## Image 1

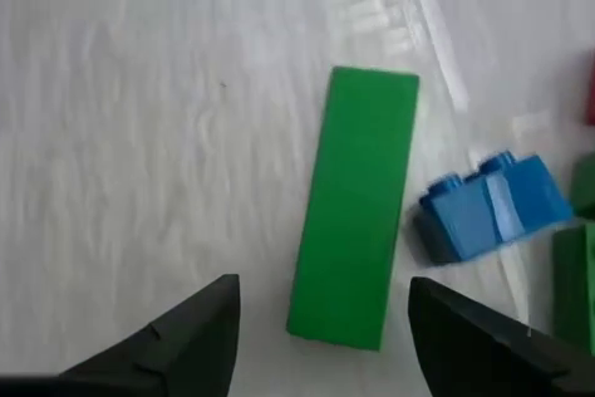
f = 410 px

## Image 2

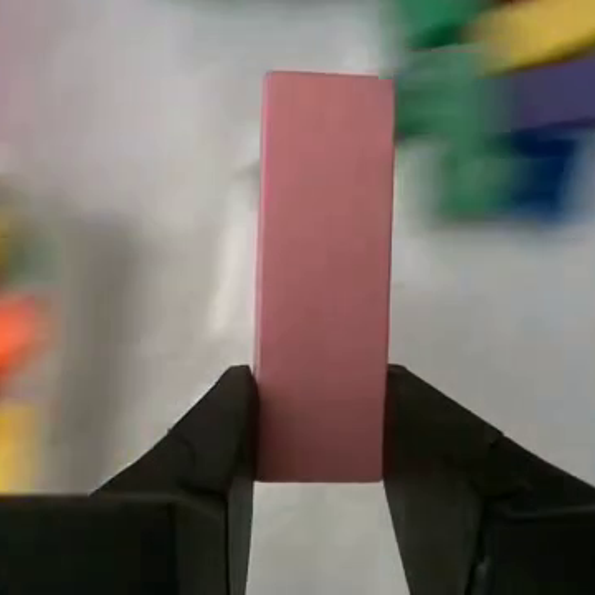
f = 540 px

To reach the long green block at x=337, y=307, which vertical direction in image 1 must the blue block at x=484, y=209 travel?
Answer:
Down.
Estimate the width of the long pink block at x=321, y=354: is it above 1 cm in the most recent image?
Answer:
Yes.
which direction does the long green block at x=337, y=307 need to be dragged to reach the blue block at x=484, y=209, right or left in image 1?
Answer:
Right.
